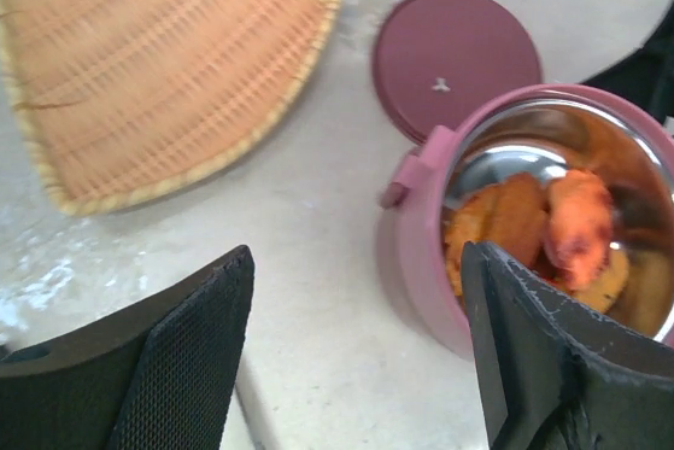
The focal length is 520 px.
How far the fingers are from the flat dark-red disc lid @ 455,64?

29.0 cm

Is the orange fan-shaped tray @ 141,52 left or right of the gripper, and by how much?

Left: 17.0 cm

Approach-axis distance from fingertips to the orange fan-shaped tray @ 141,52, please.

22.0 cm

